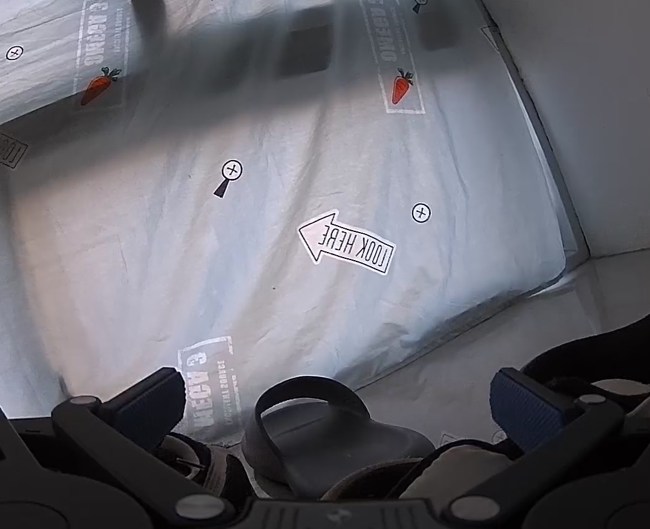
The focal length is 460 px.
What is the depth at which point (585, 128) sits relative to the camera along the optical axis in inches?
26.74

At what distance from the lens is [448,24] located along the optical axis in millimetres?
725

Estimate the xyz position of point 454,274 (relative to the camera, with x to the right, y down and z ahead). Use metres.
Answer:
(0.193, 0.015, 0.682)

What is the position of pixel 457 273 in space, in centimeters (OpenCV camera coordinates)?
(20.0, 1.4, 68.4)

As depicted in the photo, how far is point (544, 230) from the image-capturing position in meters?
0.709

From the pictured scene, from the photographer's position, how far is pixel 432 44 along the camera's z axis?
2.338ft

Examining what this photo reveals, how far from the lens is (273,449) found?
35.0 cm

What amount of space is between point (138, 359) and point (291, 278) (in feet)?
0.747

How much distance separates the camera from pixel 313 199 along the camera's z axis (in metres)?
0.627

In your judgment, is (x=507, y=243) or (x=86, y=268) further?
(x=507, y=243)

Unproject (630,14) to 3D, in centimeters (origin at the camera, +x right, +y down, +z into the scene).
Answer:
(44.5, -36.7, 50.0)

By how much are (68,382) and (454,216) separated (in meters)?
0.597

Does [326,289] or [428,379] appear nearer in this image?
[428,379]

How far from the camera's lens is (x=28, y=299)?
512 millimetres

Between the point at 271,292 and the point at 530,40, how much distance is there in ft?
2.056

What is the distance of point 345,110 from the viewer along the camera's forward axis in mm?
646

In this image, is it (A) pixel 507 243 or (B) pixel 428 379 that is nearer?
(B) pixel 428 379

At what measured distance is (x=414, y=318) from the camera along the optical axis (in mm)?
653

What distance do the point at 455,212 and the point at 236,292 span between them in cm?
34.5

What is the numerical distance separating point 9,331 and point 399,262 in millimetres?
544

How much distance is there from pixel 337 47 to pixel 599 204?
20.35 inches
